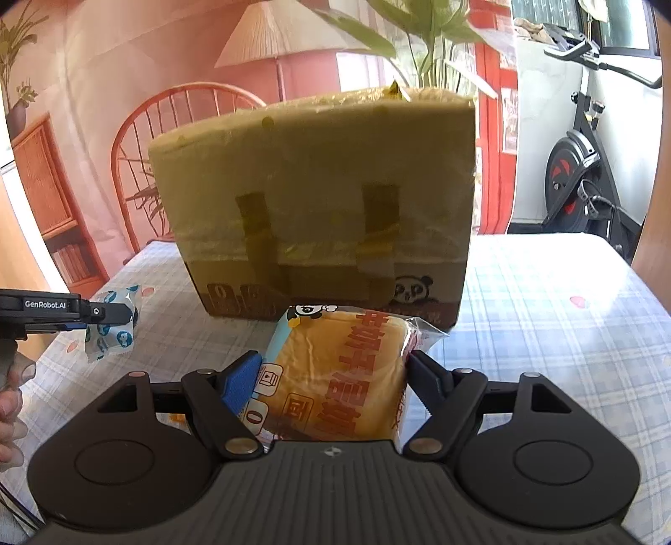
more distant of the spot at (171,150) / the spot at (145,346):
the spot at (145,346)
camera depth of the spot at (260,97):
492 mm
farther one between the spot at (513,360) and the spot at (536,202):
the spot at (536,202)
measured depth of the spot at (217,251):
301 mm
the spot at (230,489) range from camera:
43 mm
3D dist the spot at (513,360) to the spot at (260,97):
559 mm
